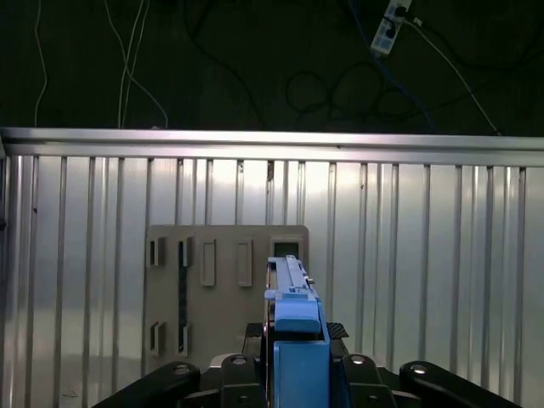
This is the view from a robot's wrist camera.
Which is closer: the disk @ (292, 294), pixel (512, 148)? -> Going with the disk @ (292, 294).
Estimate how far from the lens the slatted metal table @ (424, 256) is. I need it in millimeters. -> It's 429 mm away.
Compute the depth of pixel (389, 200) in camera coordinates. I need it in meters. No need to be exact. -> Its depth is about 0.43 m.
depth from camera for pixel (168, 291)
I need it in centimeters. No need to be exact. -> I'd estimate 44 cm.
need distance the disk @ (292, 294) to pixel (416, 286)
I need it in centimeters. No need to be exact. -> 33 cm
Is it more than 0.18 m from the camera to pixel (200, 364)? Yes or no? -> yes
